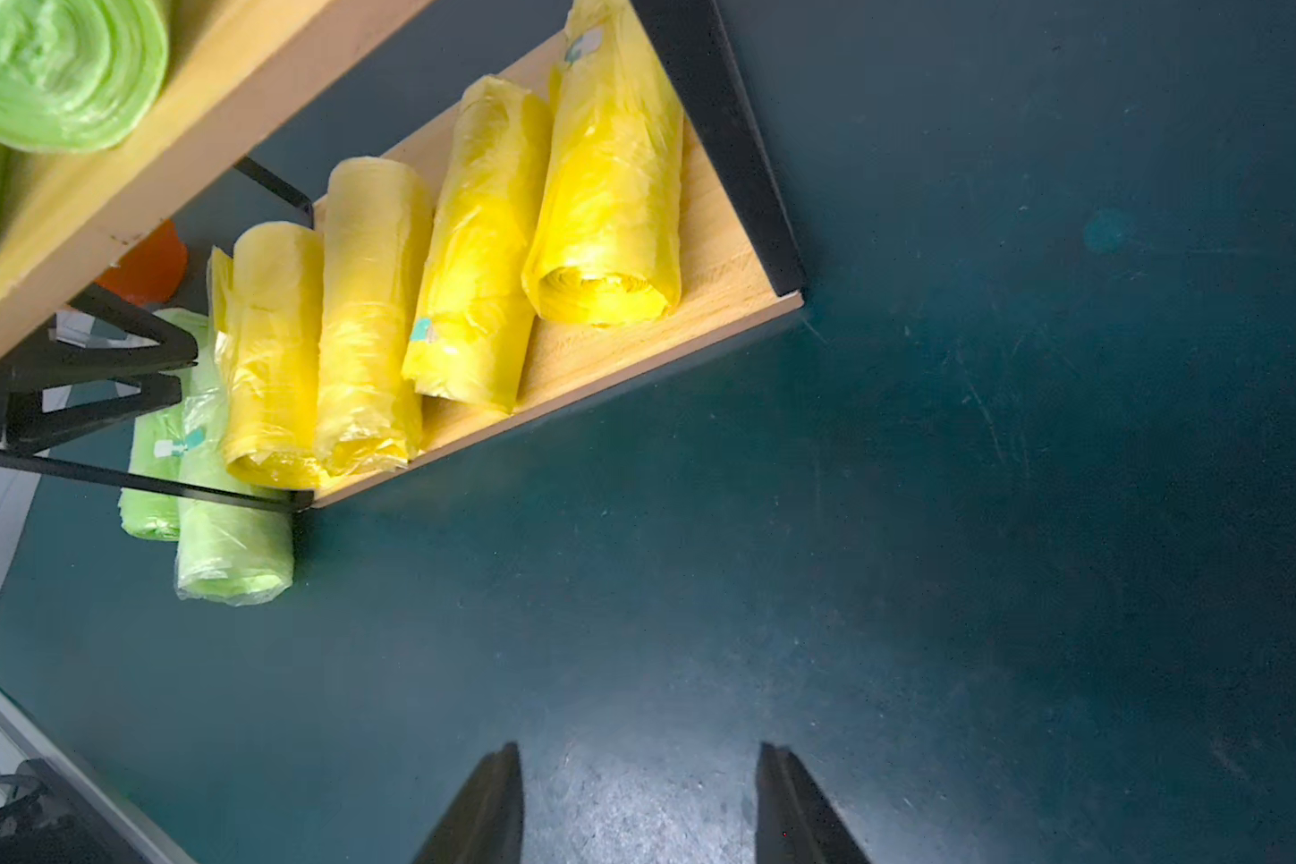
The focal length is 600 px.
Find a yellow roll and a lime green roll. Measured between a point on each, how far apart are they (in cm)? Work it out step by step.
Yellow roll: pixel (467, 349), depth ≈ 26.0 cm
Lime green roll: pixel (13, 13), depth ≈ 11.9 cm
Offset in the image plane ≈ 6.8 cm
Depth offset = 26.0 − 11.9 = 14.1 cm
Straight-line distance = √(offset in the image plane² + depth offset²) = √(6.8² + 14.1²) = 15.7 cm
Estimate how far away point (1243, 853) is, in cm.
15.6
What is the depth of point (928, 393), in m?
0.22
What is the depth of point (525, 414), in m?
0.29
